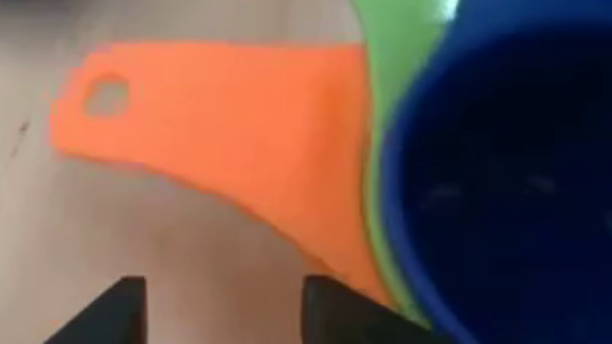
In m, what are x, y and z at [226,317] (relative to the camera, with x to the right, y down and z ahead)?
(-0.019, 0.034, 0.148)

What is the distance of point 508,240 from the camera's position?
148mm

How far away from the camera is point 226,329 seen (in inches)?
5.77

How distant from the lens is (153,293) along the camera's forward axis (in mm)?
146

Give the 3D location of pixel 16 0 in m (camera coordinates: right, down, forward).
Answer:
(-0.084, -0.050, 0.176)

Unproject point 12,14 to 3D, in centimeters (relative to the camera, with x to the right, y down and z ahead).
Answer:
(-8.4, -4.6, 17.4)

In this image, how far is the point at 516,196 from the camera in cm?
14.8

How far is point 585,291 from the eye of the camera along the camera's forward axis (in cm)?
14.4

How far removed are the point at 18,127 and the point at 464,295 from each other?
0.378 ft

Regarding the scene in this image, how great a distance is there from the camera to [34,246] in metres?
0.144

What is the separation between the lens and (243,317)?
0.149 meters

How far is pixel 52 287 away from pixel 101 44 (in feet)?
0.236

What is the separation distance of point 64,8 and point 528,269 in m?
0.138

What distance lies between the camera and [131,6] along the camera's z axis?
0.184 m

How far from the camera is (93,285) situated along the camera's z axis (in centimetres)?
14.3
